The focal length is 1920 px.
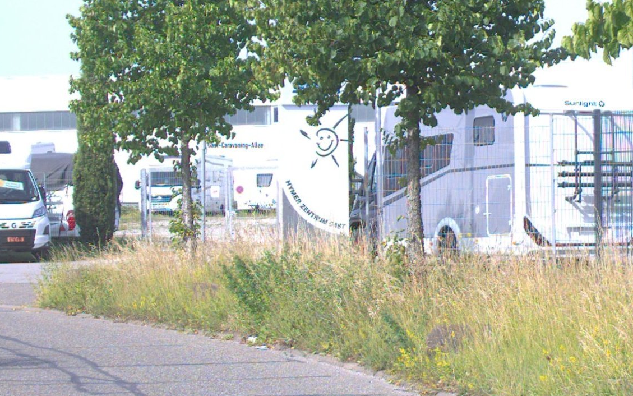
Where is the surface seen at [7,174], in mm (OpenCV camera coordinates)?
(-6856, -524, 42976)

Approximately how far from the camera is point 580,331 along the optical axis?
41.5ft

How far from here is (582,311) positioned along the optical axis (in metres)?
12.7

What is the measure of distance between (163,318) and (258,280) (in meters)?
3.15

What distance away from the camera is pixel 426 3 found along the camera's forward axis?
682 inches

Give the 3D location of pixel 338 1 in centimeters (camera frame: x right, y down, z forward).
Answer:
(19, -170, 1680)

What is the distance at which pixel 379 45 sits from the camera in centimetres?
1730

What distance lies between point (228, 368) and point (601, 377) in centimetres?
449

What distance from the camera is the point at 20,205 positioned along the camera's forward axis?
42.2 meters

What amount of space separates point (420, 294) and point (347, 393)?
1666 mm

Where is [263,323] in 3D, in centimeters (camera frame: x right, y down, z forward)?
(-53, 124, 1915)

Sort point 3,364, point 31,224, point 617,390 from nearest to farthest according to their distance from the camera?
point 617,390 < point 3,364 < point 31,224

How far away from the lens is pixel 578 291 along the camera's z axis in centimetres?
1244

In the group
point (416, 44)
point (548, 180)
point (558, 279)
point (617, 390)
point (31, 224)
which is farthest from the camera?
point (31, 224)

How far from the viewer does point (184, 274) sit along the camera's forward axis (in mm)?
22313

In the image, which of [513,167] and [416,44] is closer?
[416,44]

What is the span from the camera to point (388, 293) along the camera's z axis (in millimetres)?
16878

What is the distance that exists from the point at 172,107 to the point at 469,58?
8256 millimetres

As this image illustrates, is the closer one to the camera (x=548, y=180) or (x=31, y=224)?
(x=548, y=180)

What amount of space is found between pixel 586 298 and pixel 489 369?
1.82 meters

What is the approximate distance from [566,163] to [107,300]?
277 inches

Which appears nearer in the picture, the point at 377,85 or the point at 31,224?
the point at 377,85

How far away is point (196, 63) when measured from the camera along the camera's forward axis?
23.6m
